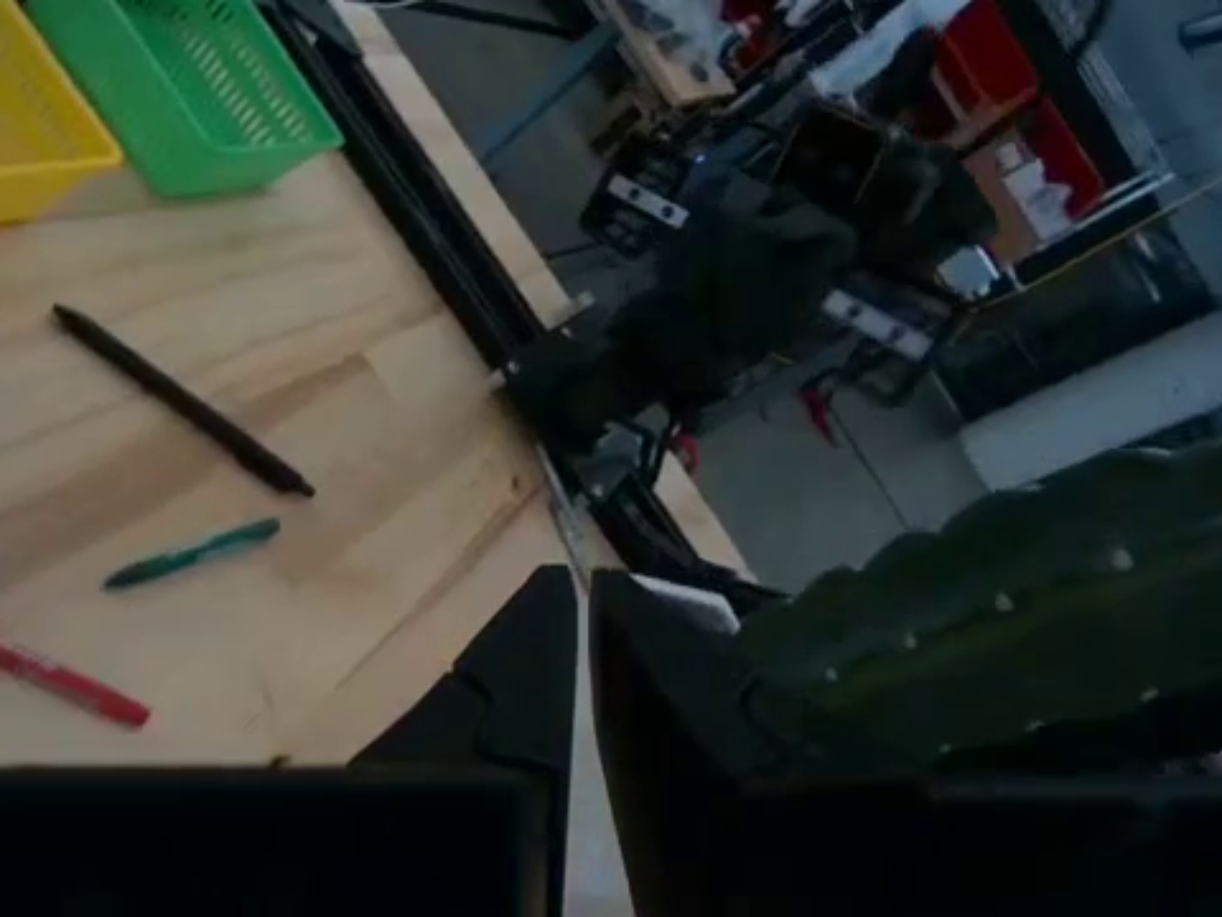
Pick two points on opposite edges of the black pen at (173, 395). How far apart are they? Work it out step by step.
Physical size ≈ 14.4 cm
Edges: (54, 306), (307, 496)
Apparent size = √((307 − 54)² + (496 − 306)²) = 316 px
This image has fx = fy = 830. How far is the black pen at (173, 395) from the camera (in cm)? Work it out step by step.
Depth = focal length × physical size ÷ apparent size = 830 × 14.4 ÷ 316 = 37.8 cm
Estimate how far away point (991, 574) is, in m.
0.25
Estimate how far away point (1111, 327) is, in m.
4.40
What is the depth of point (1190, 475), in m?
0.22
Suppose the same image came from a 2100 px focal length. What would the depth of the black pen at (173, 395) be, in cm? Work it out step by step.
Depth = focal length × physical size ÷ apparent size = 2100 × 14.4 ÷ 316 = 95.7 cm
